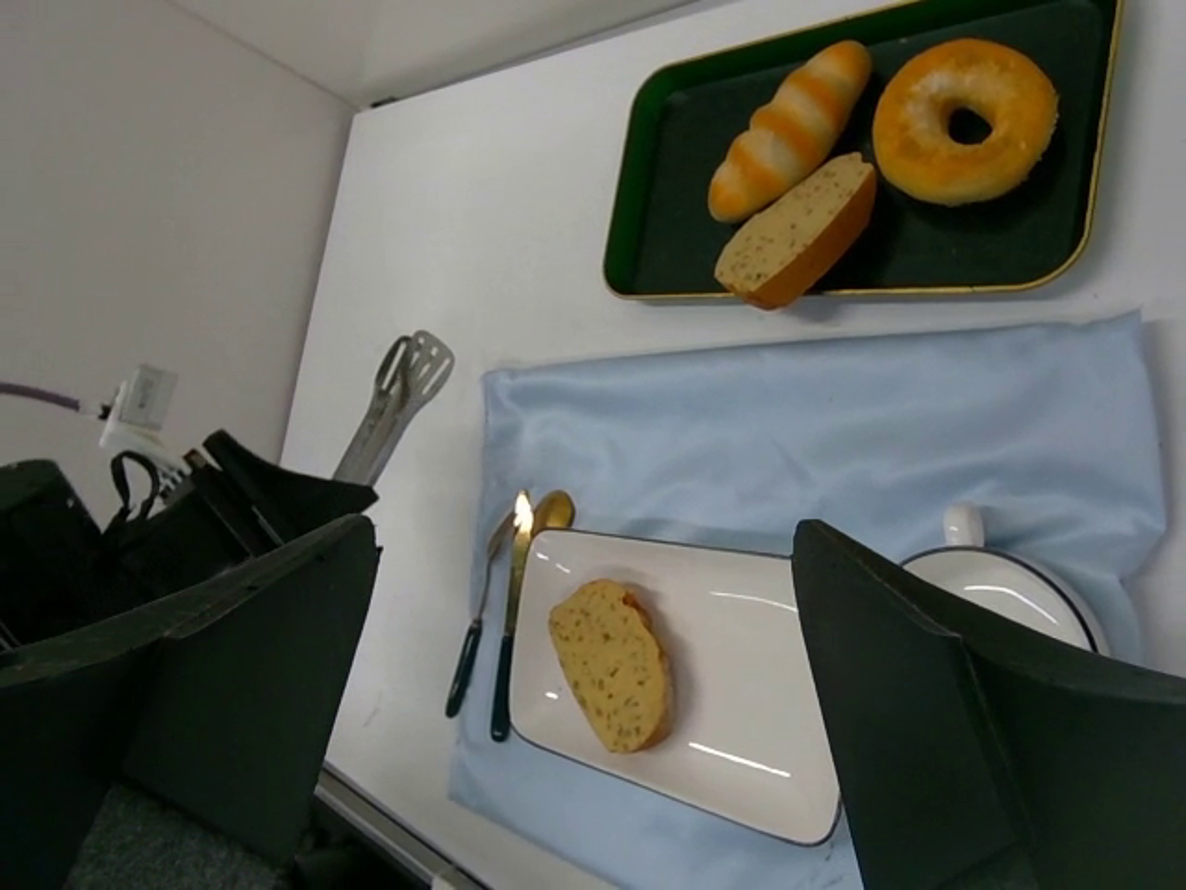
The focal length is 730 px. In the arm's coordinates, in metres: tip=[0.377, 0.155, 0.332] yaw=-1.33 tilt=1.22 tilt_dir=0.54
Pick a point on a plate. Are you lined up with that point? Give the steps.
Plate: at (742, 677)
Where the gripper would land if lowered vertically: (963, 585)
Gap right in the picture: about -0.129 m
Gap up in the picture: about -0.052 m
Picture right, in the arm's axes = (cos(yaw), sin(yaw)) = (cos(-1.33), sin(-1.33)) = (0.238, -0.971)
Picture up, in the arm's axes = (-sin(yaw), cos(yaw)) = (0.971, 0.238)
Move = gap right * picture right + gap up * picture up = -0.129 * (0.238, -0.971) + (-0.052) * (0.971, 0.238) = (-0.081, 0.113) m
Goal = tip + move = (0.377, 0.155) + (-0.081, 0.113) = (0.296, 0.268) m
Length of the move = sqrt((-0.081)^2 + 0.113^2) = 0.139 m
Lined up (within 0.02 m)? 0.139 >= 0.02, so no
